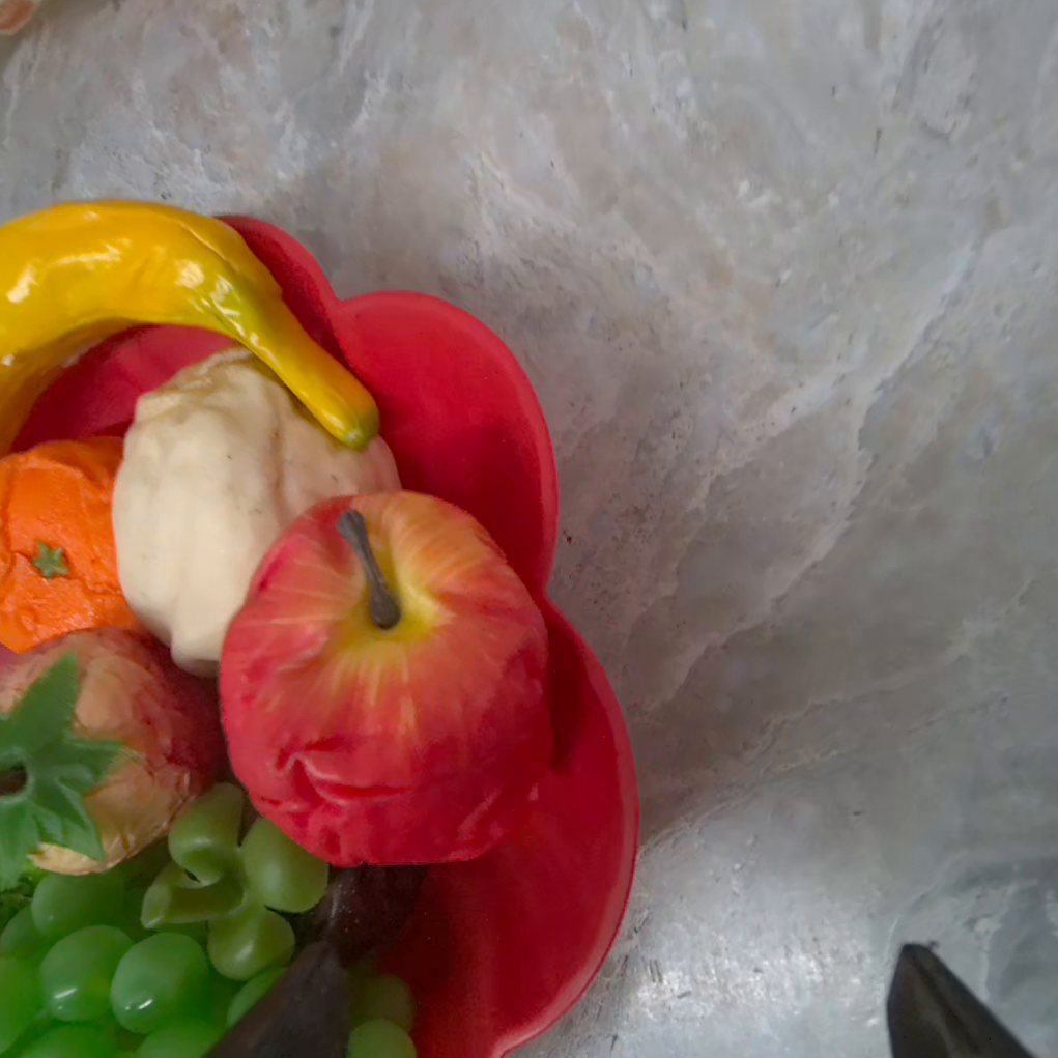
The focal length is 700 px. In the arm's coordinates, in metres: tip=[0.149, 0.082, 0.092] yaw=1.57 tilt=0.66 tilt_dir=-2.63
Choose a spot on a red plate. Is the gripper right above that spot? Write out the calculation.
Red plate: at (512, 933)
Spot straight below the gripper: (744, 819)
Gap right in the image ≈ -0.044 m
Gap up in the image ≈ -0.018 m
Image right, in the arm's axes = (cos(yaw), sin(yaw)) = (cos(1.57), sin(1.57)) = (0.001, 1.000)
Image up, in the arm's axes = (-sin(yaw), cos(yaw)) = (-1.000, 0.001)
Move = gap right · image right + gap up · image up = -0.044 · (0.001, 1.000) + (-0.018) · (-1.000, 0.001) = (0.018, -0.044) m
Goal = tip + move = (0.149, 0.082) + (0.018, -0.044) = (0.167, 0.038) m
Length of the move = √(0.018² + (-0.044)²) = 0.048 m
Lined up (within 0.02 m)? 0.048 ≥ 0.02, so no
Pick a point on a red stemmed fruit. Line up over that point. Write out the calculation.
Red stemmed fruit: at (388, 644)
Spot straight below the gripper: (744, 819)
Gap right in the image ≈ -0.047 m
Gap up in the image ≈ 0.040 m
Image right, in the arm's axes = (cos(yaw), sin(yaw)) = (cos(1.57), sin(1.57)) = (0.001, 1.000)
Image up, in the arm's axes = (-sin(yaw), cos(yaw)) = (-1.000, 0.001)
Move = gap right · image right + gap up · image up = -0.047 · (0.001, 1.000) + 0.040 · (-1.000, 0.001) = (-0.040, -0.047) m
Goal = tip + move = (0.149, 0.082) + (-0.040, -0.047) = (0.109, 0.035) m
Length of the move = √((-0.040)² + (-0.047)²) = 0.062 m
Lined up before moving (within 0.02 m)? 0.062 ≥ 0.02, so no
